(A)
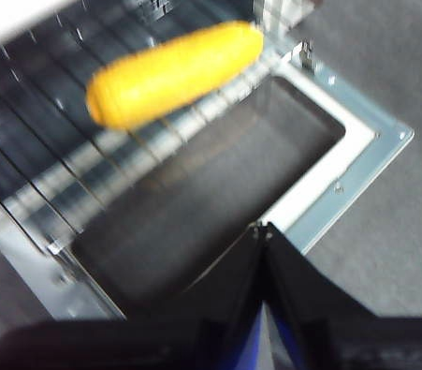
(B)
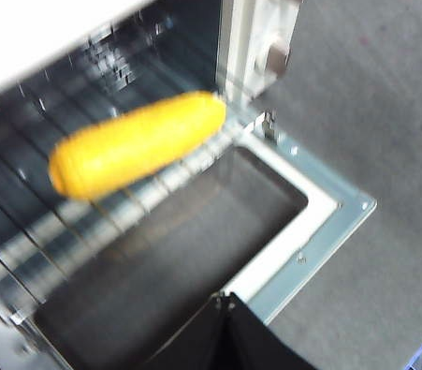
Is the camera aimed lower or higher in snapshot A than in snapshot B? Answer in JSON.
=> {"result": "lower"}
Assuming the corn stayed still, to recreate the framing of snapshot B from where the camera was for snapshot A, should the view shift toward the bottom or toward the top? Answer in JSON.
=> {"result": "toward the top"}
